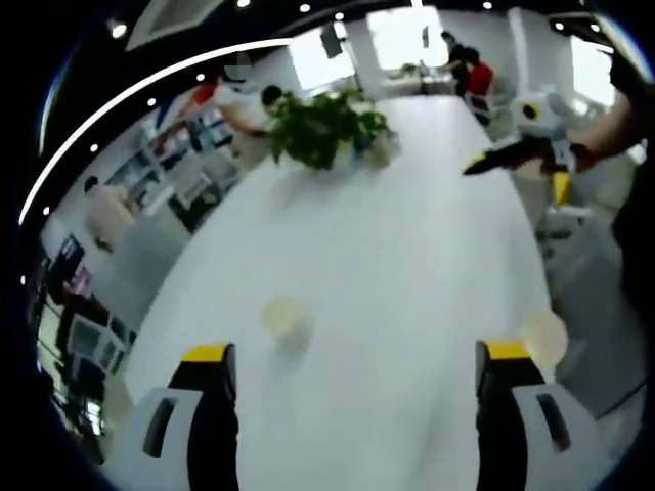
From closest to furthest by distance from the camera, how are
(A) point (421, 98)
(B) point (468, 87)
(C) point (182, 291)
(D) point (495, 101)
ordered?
(C) point (182, 291) → (A) point (421, 98) → (D) point (495, 101) → (B) point (468, 87)

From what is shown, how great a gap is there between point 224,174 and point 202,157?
1.603 feet

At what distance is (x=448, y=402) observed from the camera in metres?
0.24

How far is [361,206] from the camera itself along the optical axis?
57.8 cm

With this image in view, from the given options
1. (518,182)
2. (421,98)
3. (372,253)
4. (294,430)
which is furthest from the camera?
(421,98)

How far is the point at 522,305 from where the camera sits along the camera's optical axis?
0.946 feet

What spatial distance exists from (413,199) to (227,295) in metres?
0.55

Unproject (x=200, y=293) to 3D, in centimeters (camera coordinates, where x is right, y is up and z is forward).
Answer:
(-45.4, -12.5, 53.7)

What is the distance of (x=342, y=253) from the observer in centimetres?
48.6

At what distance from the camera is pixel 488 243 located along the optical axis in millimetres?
391

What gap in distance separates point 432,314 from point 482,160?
0.853 ft

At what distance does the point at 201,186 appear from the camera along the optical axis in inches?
82.60

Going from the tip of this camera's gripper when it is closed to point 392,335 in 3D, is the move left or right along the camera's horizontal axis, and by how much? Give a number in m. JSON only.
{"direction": "right", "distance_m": 0.073}

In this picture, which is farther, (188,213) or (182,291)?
(188,213)

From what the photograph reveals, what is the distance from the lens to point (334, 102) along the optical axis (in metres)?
0.55

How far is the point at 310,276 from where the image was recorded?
46.6 centimetres

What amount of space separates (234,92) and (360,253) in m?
1.37

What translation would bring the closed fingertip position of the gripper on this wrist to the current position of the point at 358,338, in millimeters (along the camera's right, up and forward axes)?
(17, -96, 225)

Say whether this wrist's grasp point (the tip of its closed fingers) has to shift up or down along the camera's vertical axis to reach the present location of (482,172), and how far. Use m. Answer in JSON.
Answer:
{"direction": "up", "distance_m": 0.168}

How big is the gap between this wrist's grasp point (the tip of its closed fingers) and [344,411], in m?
0.24

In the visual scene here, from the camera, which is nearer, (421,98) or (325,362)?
(325,362)

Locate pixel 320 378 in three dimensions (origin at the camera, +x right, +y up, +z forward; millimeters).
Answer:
(-49, -211, 315)

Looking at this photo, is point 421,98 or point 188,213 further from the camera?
point 188,213

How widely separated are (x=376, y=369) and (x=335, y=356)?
0.07 meters

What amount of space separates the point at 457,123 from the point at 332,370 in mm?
1132

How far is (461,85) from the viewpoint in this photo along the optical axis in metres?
1.93

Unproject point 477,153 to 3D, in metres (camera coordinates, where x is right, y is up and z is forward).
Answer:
(0.453, 0.348, 0.623)
